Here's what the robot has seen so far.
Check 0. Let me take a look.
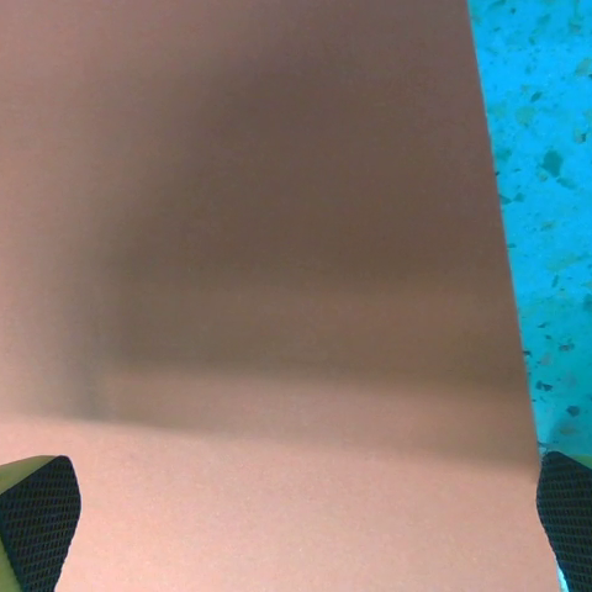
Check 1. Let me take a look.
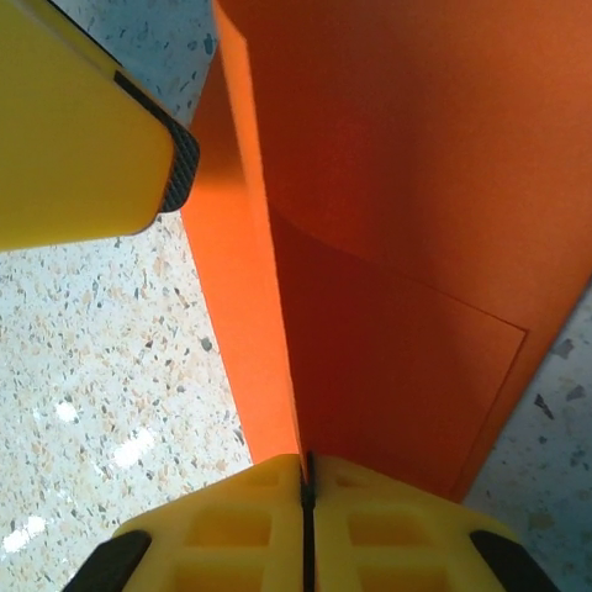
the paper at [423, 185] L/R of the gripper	right
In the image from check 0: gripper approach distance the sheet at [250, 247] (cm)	2.1
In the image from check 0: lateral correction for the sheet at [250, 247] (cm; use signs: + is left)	1.1
